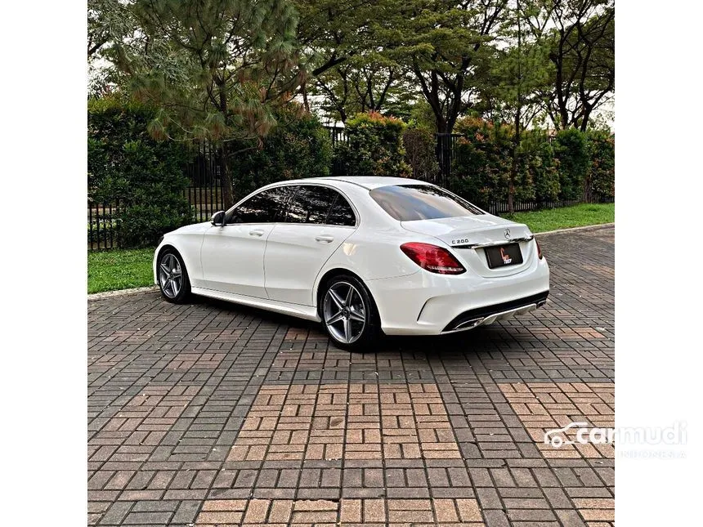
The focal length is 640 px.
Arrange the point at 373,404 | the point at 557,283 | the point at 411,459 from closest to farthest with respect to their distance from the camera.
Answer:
the point at 411,459
the point at 373,404
the point at 557,283

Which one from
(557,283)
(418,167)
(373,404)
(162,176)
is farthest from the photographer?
(418,167)

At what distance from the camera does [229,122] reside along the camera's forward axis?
40.9 feet

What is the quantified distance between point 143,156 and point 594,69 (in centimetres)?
2971

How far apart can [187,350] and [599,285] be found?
20.0ft

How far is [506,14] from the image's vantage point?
25.3 m

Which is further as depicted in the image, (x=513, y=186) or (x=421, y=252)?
(x=513, y=186)

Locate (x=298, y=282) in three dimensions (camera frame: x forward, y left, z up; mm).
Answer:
(6402, 527, -188)

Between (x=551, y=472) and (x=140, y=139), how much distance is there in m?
11.3

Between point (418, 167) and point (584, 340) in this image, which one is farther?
point (418, 167)

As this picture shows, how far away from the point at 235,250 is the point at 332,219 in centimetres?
144

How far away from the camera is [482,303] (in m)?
5.46

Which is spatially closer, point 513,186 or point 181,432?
point 181,432

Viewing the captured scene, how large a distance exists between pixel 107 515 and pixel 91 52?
21024 mm

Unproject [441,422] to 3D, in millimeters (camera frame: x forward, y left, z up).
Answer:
(4301, -601, -1066)

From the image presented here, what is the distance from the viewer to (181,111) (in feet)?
40.5

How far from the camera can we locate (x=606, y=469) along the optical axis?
358 centimetres

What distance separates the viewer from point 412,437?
405 cm

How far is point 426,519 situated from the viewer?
10.1 feet

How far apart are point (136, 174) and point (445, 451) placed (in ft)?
34.8

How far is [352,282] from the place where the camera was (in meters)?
5.88

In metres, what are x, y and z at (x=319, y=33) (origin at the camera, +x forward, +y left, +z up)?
(23.25, 1.17, 8.34)

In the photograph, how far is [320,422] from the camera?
4.31 metres
